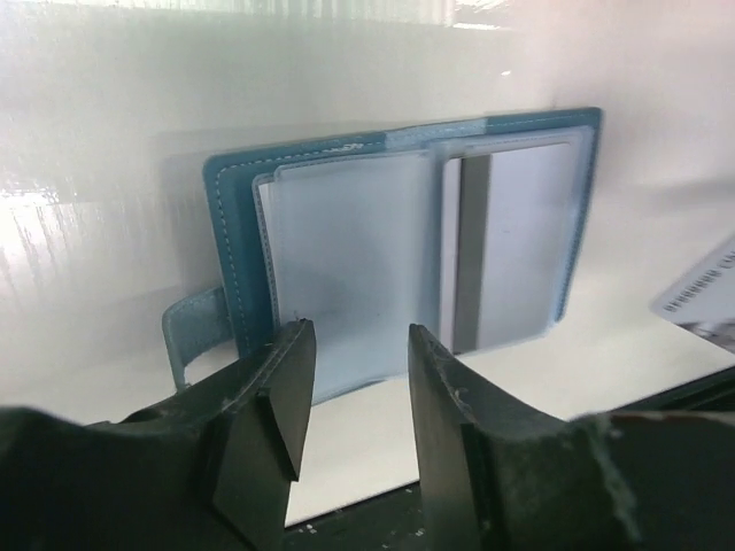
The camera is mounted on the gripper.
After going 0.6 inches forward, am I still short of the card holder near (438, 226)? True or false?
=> True.
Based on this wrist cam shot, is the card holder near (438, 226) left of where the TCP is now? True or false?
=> False.
